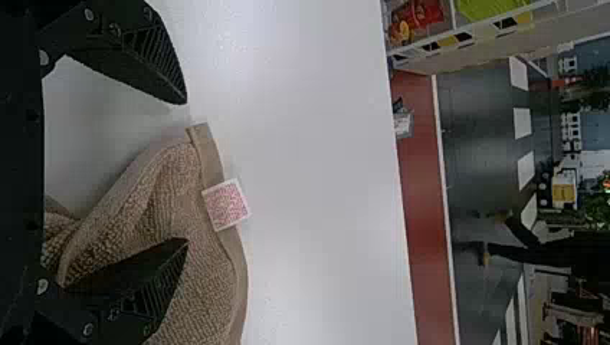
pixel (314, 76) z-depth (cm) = 29.3
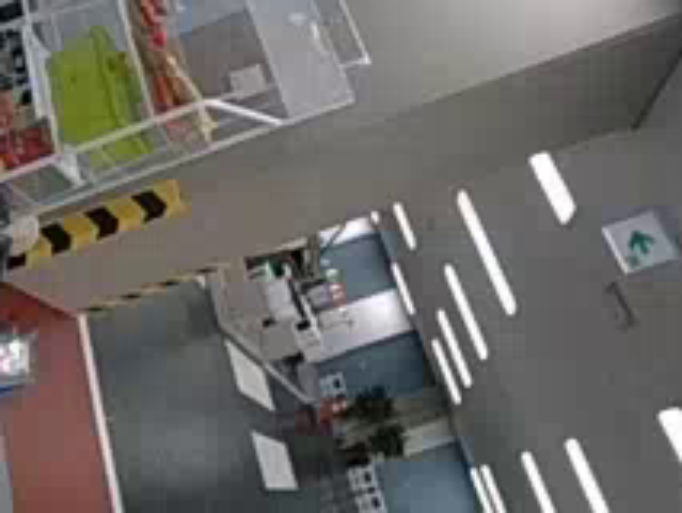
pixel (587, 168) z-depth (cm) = 391.1
